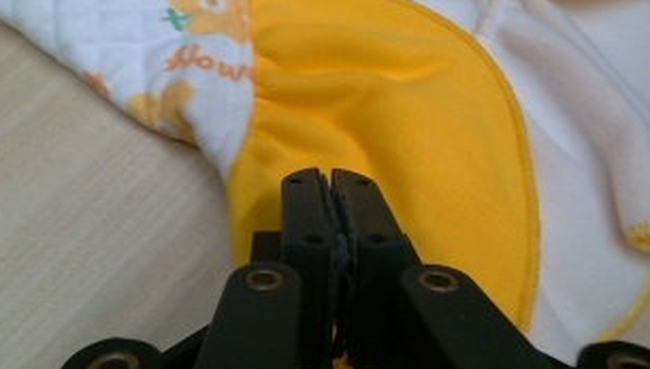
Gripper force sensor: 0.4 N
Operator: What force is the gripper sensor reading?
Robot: 0.4 N
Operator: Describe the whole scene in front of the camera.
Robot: A black two-fingered gripper points at a piece of soft fabric lying on a pale wood-grain surface. The fabric has a bright yellow section with a curved stitched edge, a white quilted section with a printed pattern on the left, and plain white parts on the right.
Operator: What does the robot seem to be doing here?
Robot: It seems to be handling or about to handle a piece of cloth.
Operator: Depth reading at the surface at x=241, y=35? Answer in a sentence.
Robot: It's 13.5 centimeters away.
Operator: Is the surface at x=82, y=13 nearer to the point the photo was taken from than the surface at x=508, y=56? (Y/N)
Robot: Y.
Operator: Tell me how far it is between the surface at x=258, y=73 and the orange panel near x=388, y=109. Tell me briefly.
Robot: Just about 3.7 centimeters.
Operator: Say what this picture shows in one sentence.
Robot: It shows a black gripper over a yellow and white cloth item on a light-coloured surface.
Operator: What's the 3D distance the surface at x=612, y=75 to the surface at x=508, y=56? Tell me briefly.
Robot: Approximately 3.8 centimeters.
